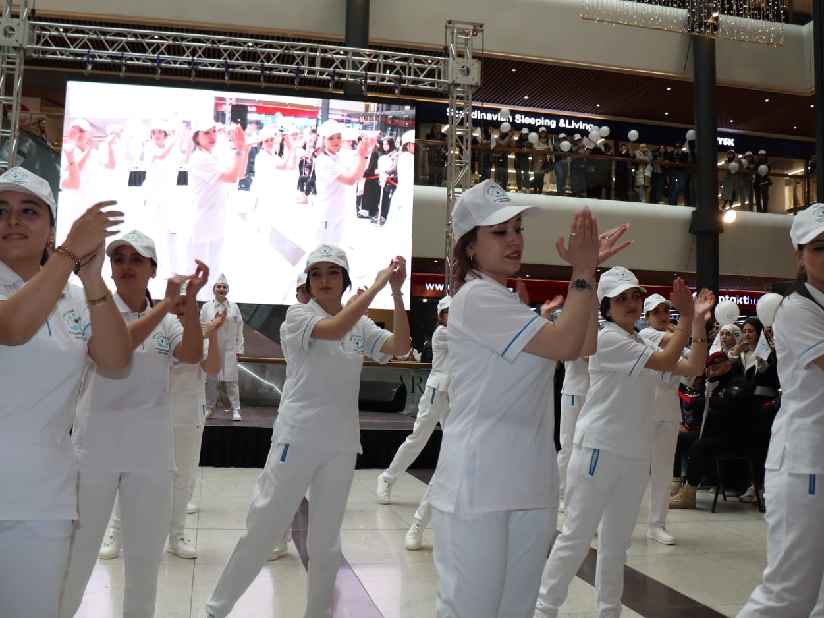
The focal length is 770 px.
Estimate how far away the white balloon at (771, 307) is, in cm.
677.7
